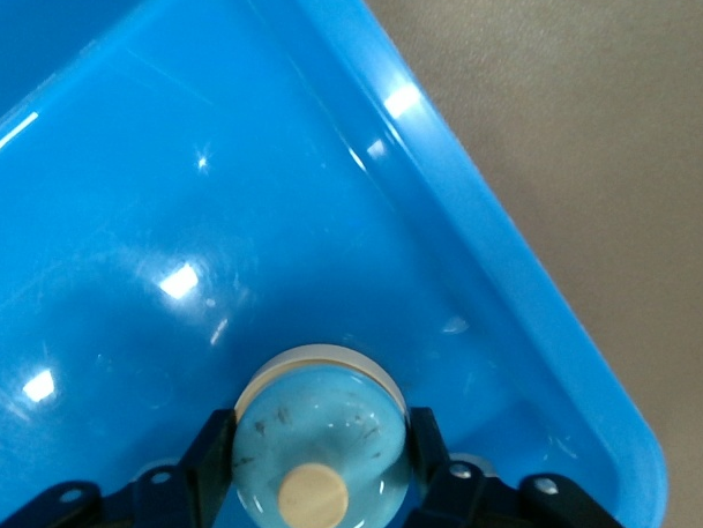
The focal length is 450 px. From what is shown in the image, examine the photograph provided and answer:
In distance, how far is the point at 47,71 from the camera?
152 mm

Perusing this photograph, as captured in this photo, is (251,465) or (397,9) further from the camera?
(397,9)

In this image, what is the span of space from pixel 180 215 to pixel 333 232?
56mm

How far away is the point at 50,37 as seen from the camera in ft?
0.471

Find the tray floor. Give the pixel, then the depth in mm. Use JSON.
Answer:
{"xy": [187, 158], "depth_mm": 159}

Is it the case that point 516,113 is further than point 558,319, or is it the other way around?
point 516,113

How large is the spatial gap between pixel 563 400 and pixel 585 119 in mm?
95

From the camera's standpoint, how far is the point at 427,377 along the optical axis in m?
0.165

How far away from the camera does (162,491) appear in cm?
10.6

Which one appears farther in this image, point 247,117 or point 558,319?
point 247,117

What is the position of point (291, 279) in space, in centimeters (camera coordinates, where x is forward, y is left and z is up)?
(16.4, 2.2, -0.5)

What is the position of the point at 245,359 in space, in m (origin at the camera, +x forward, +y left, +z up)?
(0.169, 0.040, -0.036)

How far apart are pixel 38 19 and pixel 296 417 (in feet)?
0.474

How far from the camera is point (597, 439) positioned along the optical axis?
5.39 inches

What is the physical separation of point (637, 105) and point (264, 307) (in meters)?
0.149

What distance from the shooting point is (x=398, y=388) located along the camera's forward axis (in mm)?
167

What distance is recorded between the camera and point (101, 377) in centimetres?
17.0

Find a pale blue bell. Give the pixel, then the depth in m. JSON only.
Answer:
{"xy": [320, 441], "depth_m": 0.125}

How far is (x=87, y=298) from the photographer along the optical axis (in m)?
0.166
